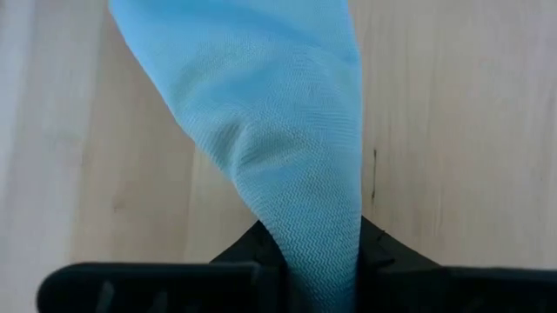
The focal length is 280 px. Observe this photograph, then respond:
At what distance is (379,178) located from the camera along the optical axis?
112 mm

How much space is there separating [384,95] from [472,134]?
0.038m

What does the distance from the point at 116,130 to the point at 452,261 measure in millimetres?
148

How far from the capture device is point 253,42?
95 millimetres

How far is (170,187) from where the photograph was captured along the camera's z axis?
0.386 feet

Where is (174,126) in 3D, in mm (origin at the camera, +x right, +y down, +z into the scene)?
(-45, -14, 118)

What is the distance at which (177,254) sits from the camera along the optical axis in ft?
0.381

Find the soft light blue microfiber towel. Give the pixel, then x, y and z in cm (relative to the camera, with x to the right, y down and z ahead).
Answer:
(260, 113), at (-0.6, -1.4, 8.4)

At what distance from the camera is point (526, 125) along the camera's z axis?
110 millimetres

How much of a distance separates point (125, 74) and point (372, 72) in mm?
105

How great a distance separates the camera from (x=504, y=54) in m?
0.111

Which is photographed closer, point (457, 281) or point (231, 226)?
point (457, 281)

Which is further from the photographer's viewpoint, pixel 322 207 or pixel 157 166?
pixel 157 166

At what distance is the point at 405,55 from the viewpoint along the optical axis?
0.114 metres

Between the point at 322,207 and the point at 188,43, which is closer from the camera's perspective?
the point at 322,207

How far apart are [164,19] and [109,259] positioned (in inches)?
3.91

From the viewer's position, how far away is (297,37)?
97 millimetres

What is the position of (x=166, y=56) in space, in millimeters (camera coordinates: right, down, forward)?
(-41, -37, 100)
